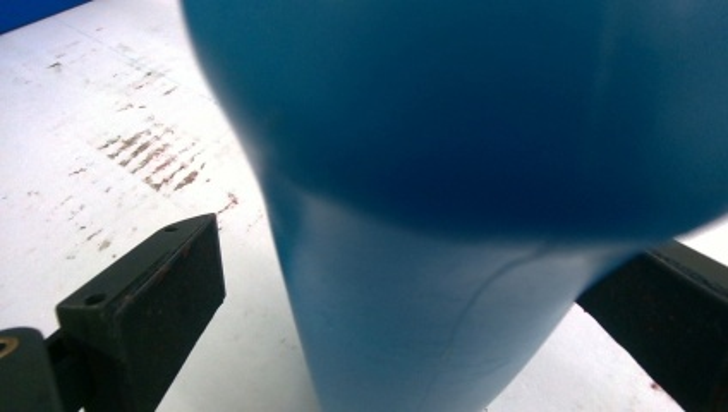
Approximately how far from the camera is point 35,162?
0.23 metres

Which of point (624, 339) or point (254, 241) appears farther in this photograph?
point (254, 241)

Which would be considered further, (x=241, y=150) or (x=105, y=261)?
(x=241, y=150)

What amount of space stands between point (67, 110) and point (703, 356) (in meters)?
0.34

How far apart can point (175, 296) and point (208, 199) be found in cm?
15.0

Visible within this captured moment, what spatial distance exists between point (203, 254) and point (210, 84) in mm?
235

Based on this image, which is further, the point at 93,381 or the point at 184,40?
the point at 184,40

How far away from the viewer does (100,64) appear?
29.3 centimetres

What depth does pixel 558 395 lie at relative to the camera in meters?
0.15

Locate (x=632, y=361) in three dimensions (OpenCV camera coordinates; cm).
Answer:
(12.0, 6.9, 16.5)

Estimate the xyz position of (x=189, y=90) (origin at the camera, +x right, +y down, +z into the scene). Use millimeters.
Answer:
(-129, -86, 276)

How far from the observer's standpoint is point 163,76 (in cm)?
28.6

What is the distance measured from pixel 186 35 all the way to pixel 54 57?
10.2 cm

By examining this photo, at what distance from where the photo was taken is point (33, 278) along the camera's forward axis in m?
0.18

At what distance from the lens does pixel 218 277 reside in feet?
0.30

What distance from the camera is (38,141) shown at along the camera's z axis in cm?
23.8

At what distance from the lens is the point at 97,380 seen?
62 mm
